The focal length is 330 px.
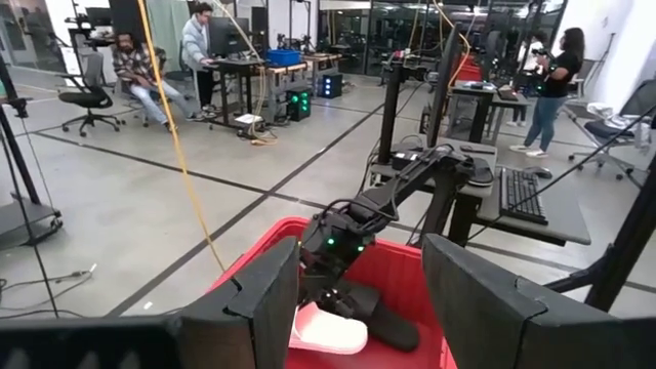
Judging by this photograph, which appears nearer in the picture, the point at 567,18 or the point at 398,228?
the point at 398,228

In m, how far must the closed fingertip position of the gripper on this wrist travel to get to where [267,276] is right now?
0.04

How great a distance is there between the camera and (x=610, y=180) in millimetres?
3721

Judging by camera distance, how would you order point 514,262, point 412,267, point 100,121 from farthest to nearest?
point 100,121
point 514,262
point 412,267

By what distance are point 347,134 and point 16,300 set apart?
12.368ft

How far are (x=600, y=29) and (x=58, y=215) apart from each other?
263.46 inches

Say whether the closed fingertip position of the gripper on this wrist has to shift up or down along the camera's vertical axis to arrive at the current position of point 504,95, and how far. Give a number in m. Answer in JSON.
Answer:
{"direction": "up", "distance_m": 0.956}

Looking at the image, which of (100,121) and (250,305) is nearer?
(250,305)

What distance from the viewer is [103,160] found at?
3538 mm

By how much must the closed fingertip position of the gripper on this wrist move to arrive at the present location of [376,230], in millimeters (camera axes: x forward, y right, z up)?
(498, 74, -58)

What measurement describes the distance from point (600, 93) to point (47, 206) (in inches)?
260.77

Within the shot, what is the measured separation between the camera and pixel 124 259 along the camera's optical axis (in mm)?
2215

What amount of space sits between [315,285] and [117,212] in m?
2.70

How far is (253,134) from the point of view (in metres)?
4.39

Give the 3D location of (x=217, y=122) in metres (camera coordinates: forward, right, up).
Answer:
(4.715, -1.606, 0.930)

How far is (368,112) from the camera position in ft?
19.12

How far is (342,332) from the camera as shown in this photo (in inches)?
25.67

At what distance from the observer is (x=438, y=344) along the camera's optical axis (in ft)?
2.34

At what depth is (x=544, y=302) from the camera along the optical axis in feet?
0.21

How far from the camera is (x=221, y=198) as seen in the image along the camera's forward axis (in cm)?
301.0

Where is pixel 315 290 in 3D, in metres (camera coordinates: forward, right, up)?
(0.601, -0.028, -0.186)

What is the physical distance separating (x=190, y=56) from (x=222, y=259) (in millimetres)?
3337

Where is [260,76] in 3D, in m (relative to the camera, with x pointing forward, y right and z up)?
(4.643, -0.978, 1.563)

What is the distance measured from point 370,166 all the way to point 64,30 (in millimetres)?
5970

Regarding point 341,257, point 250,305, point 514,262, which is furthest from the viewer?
point 514,262

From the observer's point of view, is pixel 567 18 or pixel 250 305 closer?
pixel 250 305

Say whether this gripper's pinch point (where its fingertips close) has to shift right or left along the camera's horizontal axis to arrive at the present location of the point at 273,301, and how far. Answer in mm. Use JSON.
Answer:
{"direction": "left", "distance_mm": 22}
